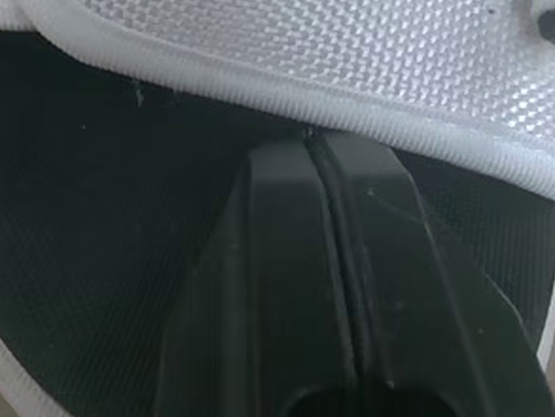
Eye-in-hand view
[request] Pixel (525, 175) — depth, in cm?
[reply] 10.1 centimeters
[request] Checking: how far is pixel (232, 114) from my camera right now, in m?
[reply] 0.098 meters
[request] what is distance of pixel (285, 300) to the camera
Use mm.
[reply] 62 millimeters
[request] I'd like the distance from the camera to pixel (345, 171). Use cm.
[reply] 7.6 centimeters
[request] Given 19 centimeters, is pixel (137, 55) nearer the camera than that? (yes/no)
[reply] yes
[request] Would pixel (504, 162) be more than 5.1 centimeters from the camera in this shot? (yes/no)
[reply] yes
